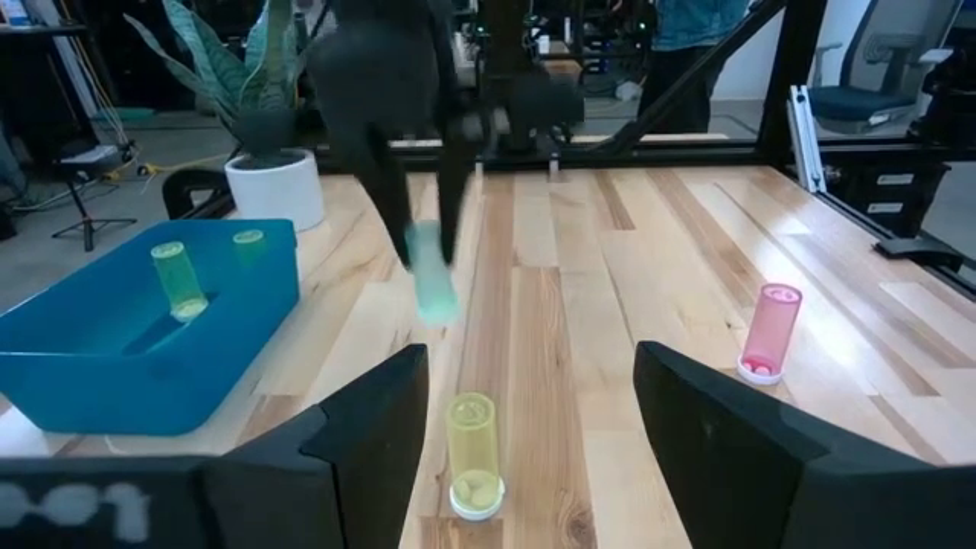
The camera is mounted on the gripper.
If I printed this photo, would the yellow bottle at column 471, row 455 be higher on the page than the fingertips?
no
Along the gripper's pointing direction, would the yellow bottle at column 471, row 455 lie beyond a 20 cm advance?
no
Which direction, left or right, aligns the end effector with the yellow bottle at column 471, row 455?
left
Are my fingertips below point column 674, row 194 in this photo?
yes
